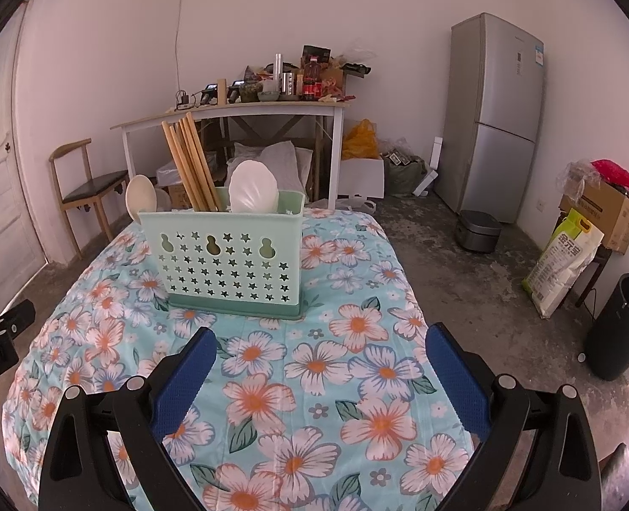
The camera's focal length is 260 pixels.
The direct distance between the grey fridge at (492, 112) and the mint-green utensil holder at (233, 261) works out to 189 cm.
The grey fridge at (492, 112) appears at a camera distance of 126 cm.
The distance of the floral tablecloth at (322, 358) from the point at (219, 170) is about 146 cm.
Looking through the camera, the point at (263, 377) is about 24 cm away.
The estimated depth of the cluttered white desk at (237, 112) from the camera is 92 cm.
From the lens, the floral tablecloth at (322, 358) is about 26 cm away.
